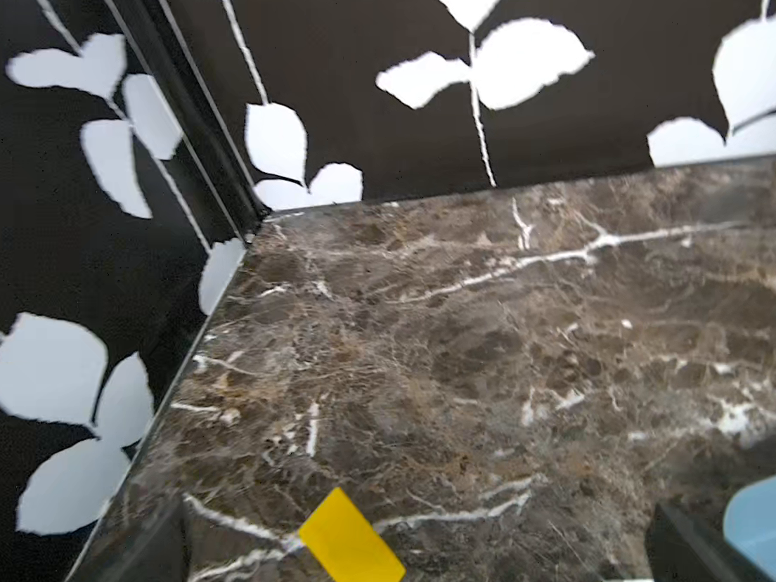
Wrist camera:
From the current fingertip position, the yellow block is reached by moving 2.5cm to the left, 15.9cm down and 9.2cm forward.
